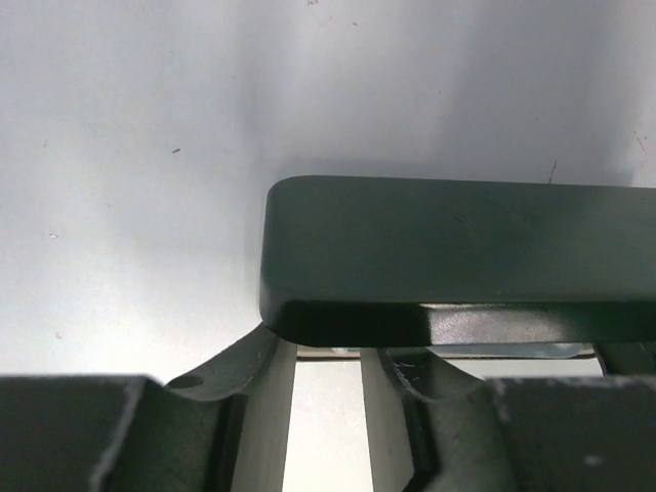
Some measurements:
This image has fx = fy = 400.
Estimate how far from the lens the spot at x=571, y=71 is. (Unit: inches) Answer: about 5.9 in
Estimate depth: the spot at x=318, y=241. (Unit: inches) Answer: about 4.2 in
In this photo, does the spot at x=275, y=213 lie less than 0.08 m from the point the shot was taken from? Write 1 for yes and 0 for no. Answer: 0
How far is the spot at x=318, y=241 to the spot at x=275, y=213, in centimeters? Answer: about 2.0 cm
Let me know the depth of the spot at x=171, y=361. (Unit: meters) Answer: about 0.183 m
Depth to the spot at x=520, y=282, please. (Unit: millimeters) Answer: about 98 mm
